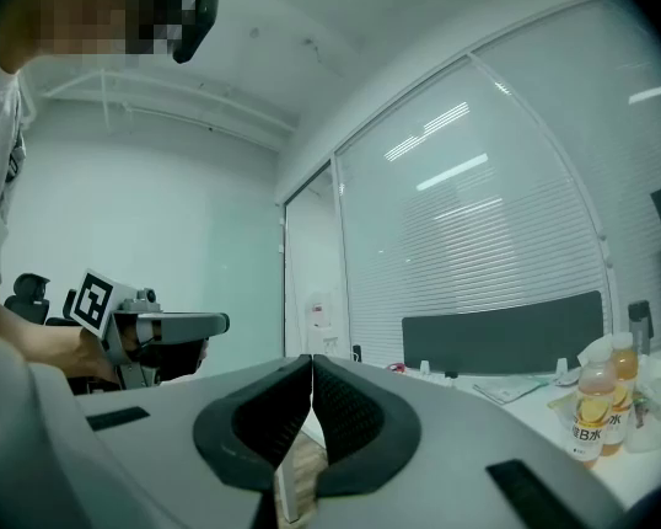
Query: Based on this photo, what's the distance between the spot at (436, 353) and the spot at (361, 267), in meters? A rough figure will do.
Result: roughly 0.63 m
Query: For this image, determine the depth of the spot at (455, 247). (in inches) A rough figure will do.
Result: It's 30 in away.
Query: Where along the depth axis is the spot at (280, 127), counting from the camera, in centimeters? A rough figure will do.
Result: It's 217 cm away.
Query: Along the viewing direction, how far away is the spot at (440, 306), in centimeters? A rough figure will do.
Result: It's roughly 77 cm from the lens.
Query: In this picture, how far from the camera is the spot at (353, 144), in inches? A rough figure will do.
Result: Somewhere near 53 in.
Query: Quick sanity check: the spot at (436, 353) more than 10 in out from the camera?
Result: Yes.
